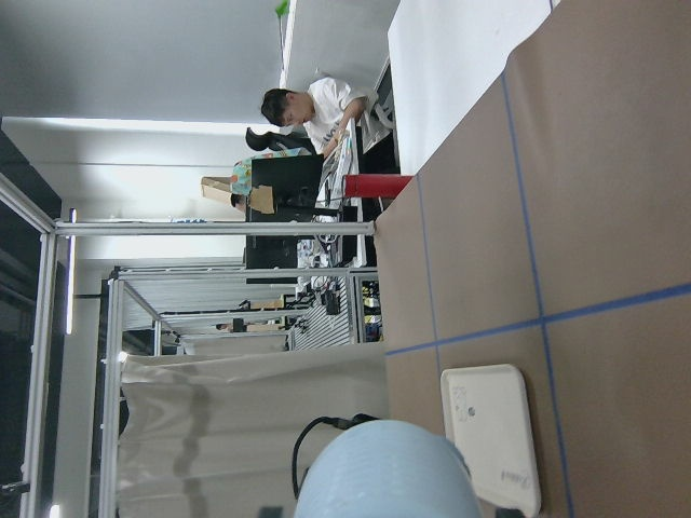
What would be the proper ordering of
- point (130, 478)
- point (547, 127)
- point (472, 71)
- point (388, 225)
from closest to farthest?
point (547, 127) < point (472, 71) < point (388, 225) < point (130, 478)

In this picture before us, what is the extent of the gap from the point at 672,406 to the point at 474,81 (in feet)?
2.696

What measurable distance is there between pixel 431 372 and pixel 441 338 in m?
0.101

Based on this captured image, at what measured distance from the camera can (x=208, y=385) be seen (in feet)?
6.266

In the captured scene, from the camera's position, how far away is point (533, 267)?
2.409ft

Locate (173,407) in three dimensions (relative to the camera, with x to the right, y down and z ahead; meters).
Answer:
(-0.655, 0.566, 1.884)

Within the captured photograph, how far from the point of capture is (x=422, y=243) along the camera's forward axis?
3.824 feet

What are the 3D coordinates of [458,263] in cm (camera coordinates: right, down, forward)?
(22.0, 1.3, 98.5)

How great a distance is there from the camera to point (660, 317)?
20.27 inches

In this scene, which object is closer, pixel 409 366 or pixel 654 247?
pixel 654 247

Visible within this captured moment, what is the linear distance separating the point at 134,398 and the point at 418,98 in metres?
1.466

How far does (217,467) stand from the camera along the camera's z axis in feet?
6.128

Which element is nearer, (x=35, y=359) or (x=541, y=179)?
(x=541, y=179)

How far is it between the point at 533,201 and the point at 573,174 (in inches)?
3.65

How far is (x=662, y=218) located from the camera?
1.676ft

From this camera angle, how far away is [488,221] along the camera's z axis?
862 mm

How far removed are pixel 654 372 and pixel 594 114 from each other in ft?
1.003

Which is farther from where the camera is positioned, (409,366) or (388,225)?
(388,225)

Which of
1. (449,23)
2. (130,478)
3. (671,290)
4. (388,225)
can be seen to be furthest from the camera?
(130,478)

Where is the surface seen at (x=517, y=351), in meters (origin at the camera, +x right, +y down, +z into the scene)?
(0.267, 0.147, 0.780)

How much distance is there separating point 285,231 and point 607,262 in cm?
103.0

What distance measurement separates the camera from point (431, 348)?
1.124 meters

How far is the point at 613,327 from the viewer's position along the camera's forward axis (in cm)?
58.0
